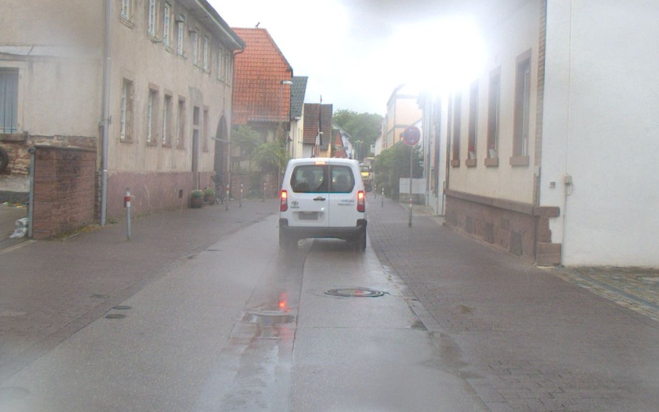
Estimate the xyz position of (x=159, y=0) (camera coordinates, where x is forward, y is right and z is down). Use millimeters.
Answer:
(26453, -5148, -5896)

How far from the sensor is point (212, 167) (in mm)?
36725

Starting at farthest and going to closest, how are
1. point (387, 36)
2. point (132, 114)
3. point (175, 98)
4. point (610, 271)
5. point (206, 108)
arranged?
point (206, 108) > point (175, 98) > point (387, 36) > point (132, 114) > point (610, 271)

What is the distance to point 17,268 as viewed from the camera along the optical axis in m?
12.4

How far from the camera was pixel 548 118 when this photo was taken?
592 inches

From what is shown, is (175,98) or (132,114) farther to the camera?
(175,98)

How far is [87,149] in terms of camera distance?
68.2 ft

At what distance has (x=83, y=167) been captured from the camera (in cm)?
1907

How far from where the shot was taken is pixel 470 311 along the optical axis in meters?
10.1

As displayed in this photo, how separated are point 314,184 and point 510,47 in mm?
4983

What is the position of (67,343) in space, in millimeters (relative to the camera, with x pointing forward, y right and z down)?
(7363, -2179, 1089)

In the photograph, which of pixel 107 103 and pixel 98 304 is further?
pixel 107 103

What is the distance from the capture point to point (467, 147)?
939 inches

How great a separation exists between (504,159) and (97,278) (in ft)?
32.4

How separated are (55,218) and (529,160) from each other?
8.93 m

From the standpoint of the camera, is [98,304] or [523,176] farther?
[523,176]

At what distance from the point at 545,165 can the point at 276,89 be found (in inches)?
1552

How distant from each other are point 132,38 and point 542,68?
1237 cm

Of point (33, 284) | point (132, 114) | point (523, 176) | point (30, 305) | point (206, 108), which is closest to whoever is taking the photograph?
point (30, 305)

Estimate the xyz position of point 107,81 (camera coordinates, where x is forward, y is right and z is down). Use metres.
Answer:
(20.88, -5.28, -2.82)

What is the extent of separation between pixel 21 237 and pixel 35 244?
1.96 feet

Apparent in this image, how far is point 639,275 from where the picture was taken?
45.6ft

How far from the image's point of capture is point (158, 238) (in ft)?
59.4
